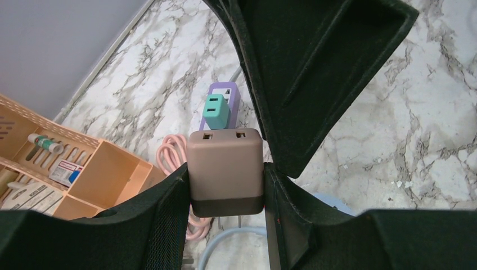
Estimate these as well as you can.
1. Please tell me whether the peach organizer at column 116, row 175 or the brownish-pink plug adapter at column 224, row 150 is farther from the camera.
The peach organizer
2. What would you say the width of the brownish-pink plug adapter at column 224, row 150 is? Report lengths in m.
Approximately 0.039 metres
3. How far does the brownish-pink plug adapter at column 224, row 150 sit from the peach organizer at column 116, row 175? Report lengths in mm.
Approximately 319 millimetres
